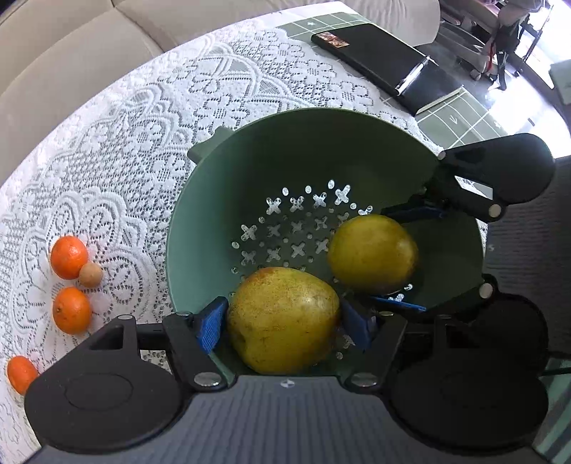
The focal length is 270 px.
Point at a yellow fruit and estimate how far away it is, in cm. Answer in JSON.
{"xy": [284, 313], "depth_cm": 11.9}
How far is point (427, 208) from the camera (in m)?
0.153
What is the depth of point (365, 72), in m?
0.298
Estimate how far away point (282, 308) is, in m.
0.120
